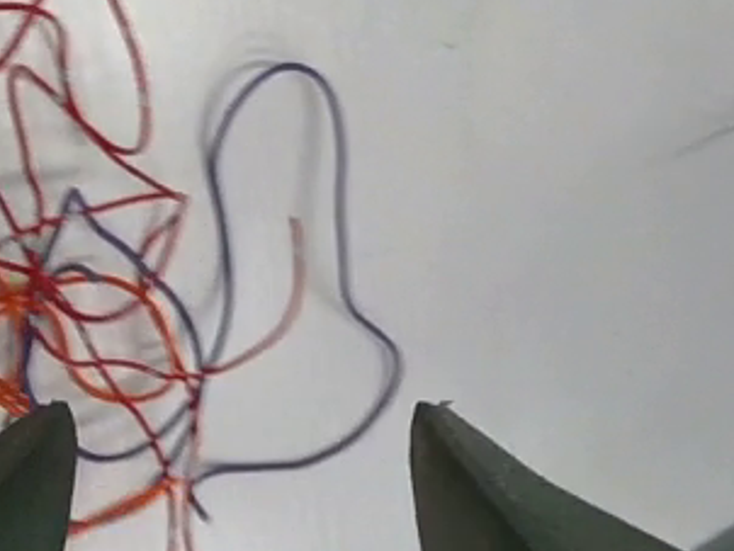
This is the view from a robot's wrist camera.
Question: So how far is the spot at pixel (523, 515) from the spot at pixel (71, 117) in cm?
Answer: The spot at pixel (523, 515) and the spot at pixel (71, 117) are 14.8 cm apart.

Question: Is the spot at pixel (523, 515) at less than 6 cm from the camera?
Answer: Nope

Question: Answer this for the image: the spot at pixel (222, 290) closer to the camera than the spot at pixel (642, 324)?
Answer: Yep

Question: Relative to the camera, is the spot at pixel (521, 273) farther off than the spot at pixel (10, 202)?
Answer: Yep

